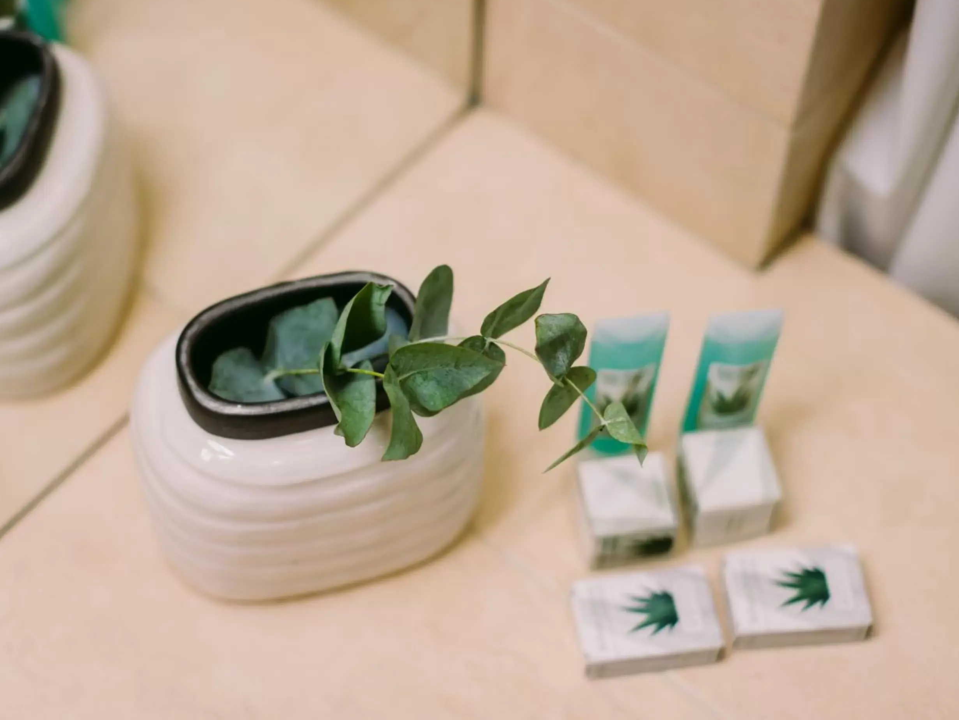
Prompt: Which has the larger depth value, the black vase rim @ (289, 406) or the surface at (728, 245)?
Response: The surface at (728, 245)

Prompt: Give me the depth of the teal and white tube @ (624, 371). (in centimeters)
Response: 75.8 centimeters

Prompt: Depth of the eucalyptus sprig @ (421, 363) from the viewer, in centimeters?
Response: 67.9 centimeters

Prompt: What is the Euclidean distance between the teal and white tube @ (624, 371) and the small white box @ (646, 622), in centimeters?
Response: 9.8 centimeters

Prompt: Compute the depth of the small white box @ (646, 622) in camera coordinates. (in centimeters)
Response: 74.3 centimeters

